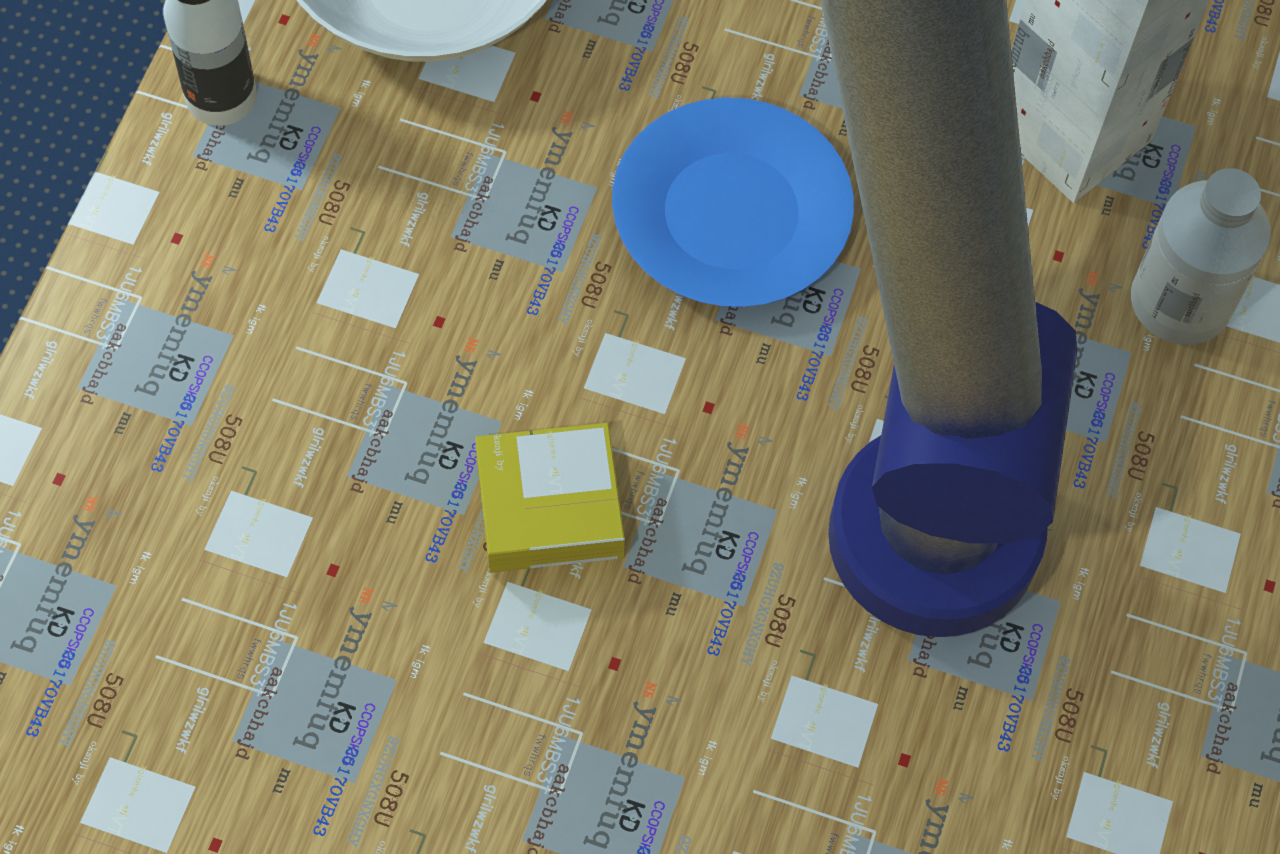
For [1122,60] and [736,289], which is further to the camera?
[736,289]

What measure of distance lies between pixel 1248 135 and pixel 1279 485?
0.232 meters

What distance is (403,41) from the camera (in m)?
1.484

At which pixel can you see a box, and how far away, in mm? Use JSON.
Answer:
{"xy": [549, 497], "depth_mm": 1334}

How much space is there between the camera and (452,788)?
1.290m

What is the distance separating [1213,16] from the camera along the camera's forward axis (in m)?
1.516

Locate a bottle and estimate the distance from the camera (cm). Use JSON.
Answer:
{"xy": [1201, 258], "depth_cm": 133.8}

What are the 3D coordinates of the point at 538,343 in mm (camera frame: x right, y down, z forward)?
(-58, -48, 1405)

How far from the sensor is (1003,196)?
100.0cm

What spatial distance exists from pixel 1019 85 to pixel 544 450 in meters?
0.354

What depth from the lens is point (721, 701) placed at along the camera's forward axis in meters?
1.315

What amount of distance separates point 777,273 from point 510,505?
0.217m

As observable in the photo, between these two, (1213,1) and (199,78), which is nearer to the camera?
(199,78)

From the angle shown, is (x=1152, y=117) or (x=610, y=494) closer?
(x=610, y=494)

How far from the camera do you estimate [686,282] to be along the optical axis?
1.409 meters

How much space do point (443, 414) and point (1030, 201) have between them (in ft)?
1.224

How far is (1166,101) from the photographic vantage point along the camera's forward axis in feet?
4.701

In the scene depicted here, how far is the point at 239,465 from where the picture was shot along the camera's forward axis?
1.366 m

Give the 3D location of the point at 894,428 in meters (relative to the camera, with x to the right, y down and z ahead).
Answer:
(0.124, 0.001, 1.190)
